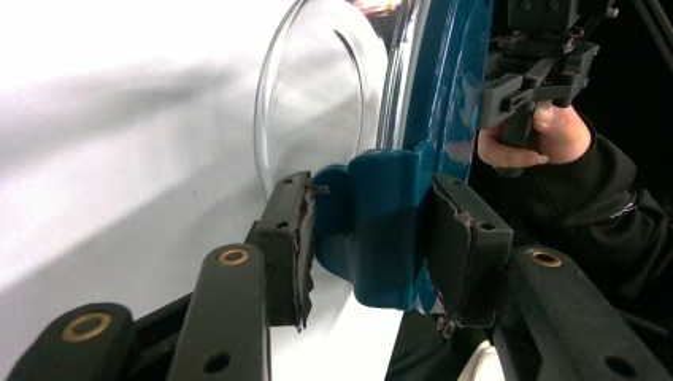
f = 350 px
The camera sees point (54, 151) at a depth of 12.9 centimetres.
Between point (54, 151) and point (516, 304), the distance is 15.9 centimetres.
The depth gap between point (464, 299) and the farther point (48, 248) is 3.7 centimetres.
